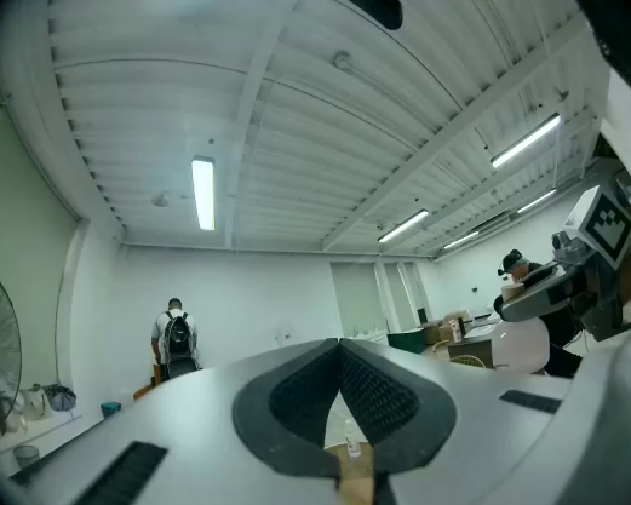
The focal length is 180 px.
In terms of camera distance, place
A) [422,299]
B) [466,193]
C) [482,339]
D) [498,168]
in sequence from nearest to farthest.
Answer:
[482,339], [498,168], [466,193], [422,299]

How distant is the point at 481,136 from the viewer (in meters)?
1.500

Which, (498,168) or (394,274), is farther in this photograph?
(394,274)

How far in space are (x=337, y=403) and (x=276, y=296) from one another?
6.750 feet

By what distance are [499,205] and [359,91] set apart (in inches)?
181.11

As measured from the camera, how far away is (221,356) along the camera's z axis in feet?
8.464

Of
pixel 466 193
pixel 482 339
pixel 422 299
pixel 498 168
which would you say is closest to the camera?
pixel 482 339

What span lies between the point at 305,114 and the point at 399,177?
55.67 inches

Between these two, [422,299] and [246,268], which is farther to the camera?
[422,299]

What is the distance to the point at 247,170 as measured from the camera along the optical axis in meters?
1.910

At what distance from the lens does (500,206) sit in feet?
10.163

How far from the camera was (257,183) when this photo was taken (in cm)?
213.8

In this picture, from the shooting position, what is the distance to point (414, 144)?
1.739 metres

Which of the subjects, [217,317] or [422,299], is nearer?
[217,317]

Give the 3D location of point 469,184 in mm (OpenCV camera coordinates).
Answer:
(2703, -1216, 2465)

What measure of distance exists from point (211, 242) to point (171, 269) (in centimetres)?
81.8

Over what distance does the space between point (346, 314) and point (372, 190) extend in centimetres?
262.0

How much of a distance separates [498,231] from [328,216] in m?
4.935

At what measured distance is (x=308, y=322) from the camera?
11.187 feet

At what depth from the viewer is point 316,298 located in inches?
144.58

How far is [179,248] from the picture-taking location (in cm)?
292.2

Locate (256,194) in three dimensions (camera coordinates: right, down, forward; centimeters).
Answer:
(-79.2, -76.0, 232.8)

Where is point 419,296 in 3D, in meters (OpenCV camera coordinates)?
(2.980, 1.292, 4.705)
